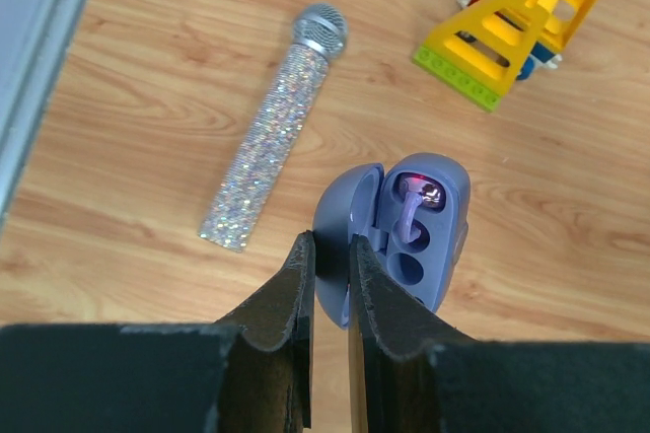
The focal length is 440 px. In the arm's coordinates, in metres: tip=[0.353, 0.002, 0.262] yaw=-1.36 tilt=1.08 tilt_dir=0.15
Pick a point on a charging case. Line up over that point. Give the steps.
Charging case: at (358, 210)
Where the gripper would land: (334, 245)
Error right in the picture ~ 0.006 m
Error up in the picture ~ 0.010 m
Picture right, in the arm's axes = (cos(yaw), sin(yaw)) = (cos(-1.36), sin(-1.36)) = (0.209, -0.978)
Picture up, in the arm's axes = (-sin(yaw), cos(yaw)) = (0.978, 0.209)
Move = error right * picture right + error up * picture up = 0.006 * (0.209, -0.978) + 0.010 * (0.978, 0.209) = (0.011, -0.004) m
Target = tip + move = (0.353, 0.002) + (0.011, -0.004) = (0.364, -0.002) m
Length of the move = sqrt(0.011**2 + (-0.004)**2) = 0.012 m
Lined up before the move (within 0.02 m)? 0.012 < 0.02, so yes
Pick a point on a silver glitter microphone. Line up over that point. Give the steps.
Silver glitter microphone: at (319, 31)
Where the gripper would land: (334, 245)
Error right in the picture ~ 0.010 m (as if seen from straight overhead; perspective puts the point's pixel left of the landing spot)
Error up in the picture ~ 0.197 m
Picture right, in the arm's axes = (cos(yaw), sin(yaw)) = (cos(-1.36), sin(-1.36)) = (0.209, -0.978)
Picture up, in the arm's axes = (-sin(yaw), cos(yaw)) = (0.978, 0.209)
Move = error right * picture right + error up * picture up = 0.010 * (0.209, -0.978) + 0.197 * (0.978, 0.209) = (0.195, 0.031) m
Target = tip + move = (0.353, 0.002) + (0.195, 0.031) = (0.548, 0.033) m
Length of the move = sqrt(0.195**2 + 0.031**2) = 0.197 m
Lined up before the move (within 0.02 m)? 0.197 >= 0.02, so no
